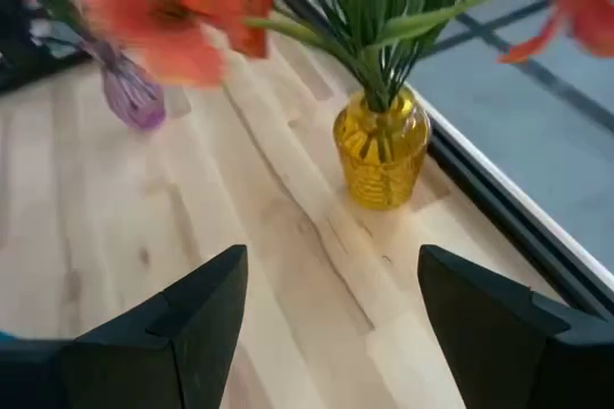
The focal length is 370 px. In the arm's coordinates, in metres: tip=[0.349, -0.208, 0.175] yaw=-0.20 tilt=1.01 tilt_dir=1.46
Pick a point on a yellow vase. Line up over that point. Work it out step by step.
Yellow vase: at (383, 148)
Spot straight below the gripper: (361, 383)
Error right in the image ≈ 0.030 m
Error up in the image ≈ 0.136 m
Image right, in the arm's axes = (cos(yaw), sin(yaw)) = (cos(-0.20), sin(-0.20)) = (0.980, -0.199)
Image up, in the arm's axes = (-sin(yaw), cos(yaw)) = (0.199, 0.980)
Move = error right · image right + error up · image up = 0.030 · (0.980, -0.199) + 0.136 · (0.199, 0.980) = (0.056, 0.127) m
Goal = tip + move = (0.349, -0.208) + (0.056, 0.127) = (0.405, -0.081) m
Distance to move = √(0.056² + 0.127²) = 0.139 m
Lined up before the move (within 0.02 m)? 0.139 ≥ 0.02, so no
